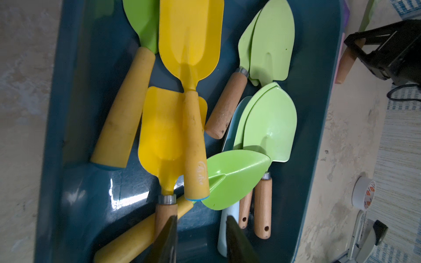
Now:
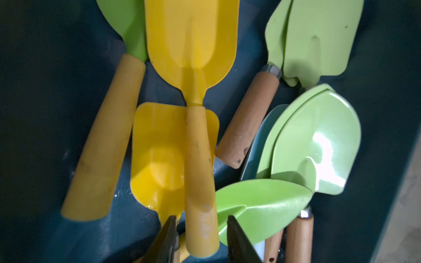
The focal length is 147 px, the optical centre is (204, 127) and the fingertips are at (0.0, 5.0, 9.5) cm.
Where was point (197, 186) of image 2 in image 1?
[194, 146]
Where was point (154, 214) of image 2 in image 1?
[155, 179]
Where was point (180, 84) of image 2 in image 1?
[179, 75]
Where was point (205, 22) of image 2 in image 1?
[198, 33]
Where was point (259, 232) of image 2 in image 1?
[235, 194]
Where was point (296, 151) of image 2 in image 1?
[259, 130]
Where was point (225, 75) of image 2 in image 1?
[211, 71]
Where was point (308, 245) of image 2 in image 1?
[269, 200]
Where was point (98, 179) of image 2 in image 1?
[123, 136]
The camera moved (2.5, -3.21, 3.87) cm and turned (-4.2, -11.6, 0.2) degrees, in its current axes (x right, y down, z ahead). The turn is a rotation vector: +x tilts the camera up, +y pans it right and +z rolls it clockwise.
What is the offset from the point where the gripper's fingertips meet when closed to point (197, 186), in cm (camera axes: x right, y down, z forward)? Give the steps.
In image 1: (194, 146)
Lens distortion: small
With the camera's turn undone = (194, 146) rotated by (4.2, 11.6, -0.2) degrees = (224, 135)
Parallax in y = 135 − 186 = -51 px
Pixels from centre = 135 − 127 = 8 px
Depth = (focal length × move down − pixels from centre × move ahead) / parallax = (147 × (-3.21) − 8 × 3.87) / (-51) = (-471.87 − 30.96) / (-51) = -502.83 / (-51) = 9.9 cm
Right of the camera ≈ -0.4 cm
Down from the camera ≈ 3.7 cm
From the fingertips = (right, down, depth) − fingertips = (-0.4, 3.7, 9.9) − (0.0, 5.0, 9.5) = (-0.4, -1.3, 0.4) cm
Between the fingers? maybe
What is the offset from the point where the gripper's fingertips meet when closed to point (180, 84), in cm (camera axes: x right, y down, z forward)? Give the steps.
In image 1: (179, 75)
Lens distortion: small
With the camera's turn undone = (179, 75) rotated by (4.2, 11.6, -0.2) degrees = (209, 63)
Parallax in x = 209 − 180 = 29 px
Pixels from centre = 209 − 204 = 5 px
Depth = (focal length × move right − pixels from centre × move ahead) / parallax = (147 × 2.5 − 5 × 3.87) / 29 = (367.5 − 19.35) / 29 = 348.15 / 29 = 12.0 cm
Right of the camera ≈ -1.9 cm
Down from the camera ≈ -3.3 cm
From the fingertips = (right, down, depth) − fingertips = (-1.9, -3.3, 12.0) − (0.0, 5.0, 9.5) = (-1.9, -8.3, 2.5) cm
Between the fingers? no
